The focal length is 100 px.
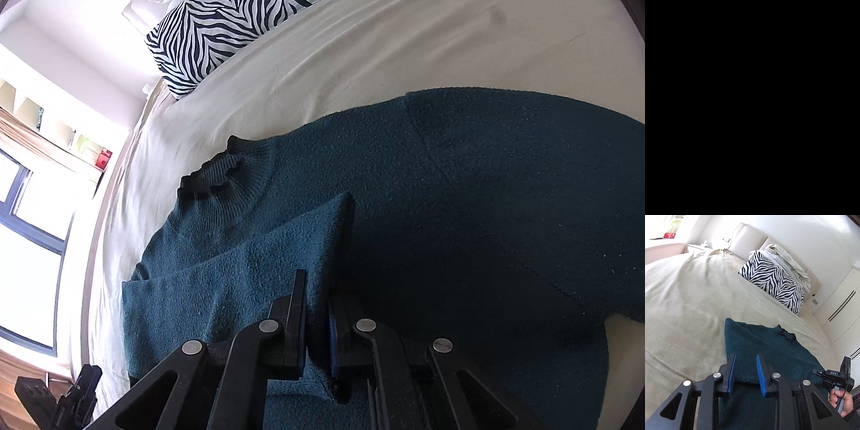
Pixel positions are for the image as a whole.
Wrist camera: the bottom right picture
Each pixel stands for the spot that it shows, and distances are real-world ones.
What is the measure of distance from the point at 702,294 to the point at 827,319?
99.29 inches

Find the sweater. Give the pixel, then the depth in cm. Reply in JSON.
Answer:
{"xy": [762, 347], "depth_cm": 27.1}

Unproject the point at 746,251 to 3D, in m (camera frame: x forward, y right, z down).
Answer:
(1.403, -0.081, -1.198)

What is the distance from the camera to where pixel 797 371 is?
0.288 meters

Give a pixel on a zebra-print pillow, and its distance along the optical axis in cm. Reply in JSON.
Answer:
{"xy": [772, 281], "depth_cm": 73.7}

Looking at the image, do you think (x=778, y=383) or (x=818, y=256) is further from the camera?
(x=818, y=256)

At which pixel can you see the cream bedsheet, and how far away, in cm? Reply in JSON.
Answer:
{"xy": [671, 301], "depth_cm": 18.9}

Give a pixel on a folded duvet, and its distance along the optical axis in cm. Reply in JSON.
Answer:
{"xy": [788, 259], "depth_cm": 80.0}

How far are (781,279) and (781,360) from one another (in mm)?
682

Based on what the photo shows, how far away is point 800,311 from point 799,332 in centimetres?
56.6

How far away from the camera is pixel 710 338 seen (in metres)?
0.201

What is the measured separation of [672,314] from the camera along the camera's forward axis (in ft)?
0.561

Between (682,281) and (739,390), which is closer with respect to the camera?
(739,390)

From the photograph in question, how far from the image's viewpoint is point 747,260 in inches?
58.60

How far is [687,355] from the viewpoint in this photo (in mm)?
145

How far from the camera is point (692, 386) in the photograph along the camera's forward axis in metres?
0.057

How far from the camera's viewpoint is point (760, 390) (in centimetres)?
17.9

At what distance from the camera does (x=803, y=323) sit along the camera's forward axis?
30.82 inches

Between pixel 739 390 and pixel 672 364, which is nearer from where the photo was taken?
pixel 672 364

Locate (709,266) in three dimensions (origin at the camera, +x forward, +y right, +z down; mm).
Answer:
(478, -239, -327)

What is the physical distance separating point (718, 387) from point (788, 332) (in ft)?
1.362
